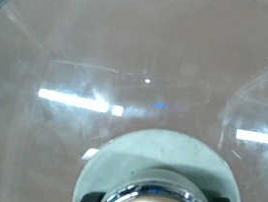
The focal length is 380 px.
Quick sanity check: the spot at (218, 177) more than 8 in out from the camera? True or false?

false

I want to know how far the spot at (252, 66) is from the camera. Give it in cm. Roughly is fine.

32 cm

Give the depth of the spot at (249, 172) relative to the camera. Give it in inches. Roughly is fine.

8 in

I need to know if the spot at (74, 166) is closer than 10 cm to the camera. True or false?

false

